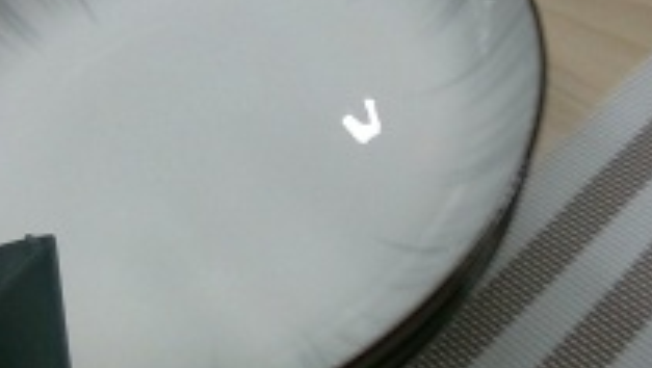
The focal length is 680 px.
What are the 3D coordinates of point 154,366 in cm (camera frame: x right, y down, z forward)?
(-4.3, 4.6, 16.8)

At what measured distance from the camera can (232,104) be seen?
0.704 ft

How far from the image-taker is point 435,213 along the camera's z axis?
178 millimetres

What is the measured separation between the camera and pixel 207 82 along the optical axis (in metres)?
0.221

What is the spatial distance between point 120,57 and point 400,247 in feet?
0.392

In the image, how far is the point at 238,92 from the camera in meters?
0.217

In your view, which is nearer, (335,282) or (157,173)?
(335,282)

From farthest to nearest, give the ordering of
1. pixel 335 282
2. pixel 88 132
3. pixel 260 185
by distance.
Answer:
pixel 88 132 → pixel 260 185 → pixel 335 282

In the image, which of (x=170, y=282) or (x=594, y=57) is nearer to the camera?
(x=170, y=282)

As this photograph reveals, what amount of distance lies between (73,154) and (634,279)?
0.166 metres

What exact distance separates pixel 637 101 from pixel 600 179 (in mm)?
31

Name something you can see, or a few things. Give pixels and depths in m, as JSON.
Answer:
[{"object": "plate", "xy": [173, 132], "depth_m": 0.213}]

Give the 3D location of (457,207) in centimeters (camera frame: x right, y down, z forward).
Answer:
(3.4, 0.6, 17.5)

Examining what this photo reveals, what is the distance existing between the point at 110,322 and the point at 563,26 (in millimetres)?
164

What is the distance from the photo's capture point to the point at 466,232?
0.167 meters

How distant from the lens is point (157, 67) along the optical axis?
0.226 metres

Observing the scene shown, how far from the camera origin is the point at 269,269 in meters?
0.180

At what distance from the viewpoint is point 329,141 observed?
201 millimetres
